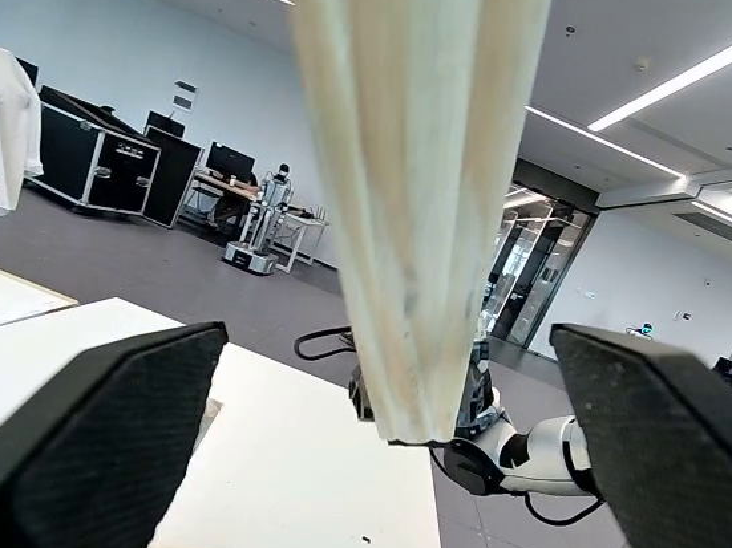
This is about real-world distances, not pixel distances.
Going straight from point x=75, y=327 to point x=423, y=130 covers 779 mm.
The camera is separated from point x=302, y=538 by 431 mm.
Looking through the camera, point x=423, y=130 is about 68 mm away.
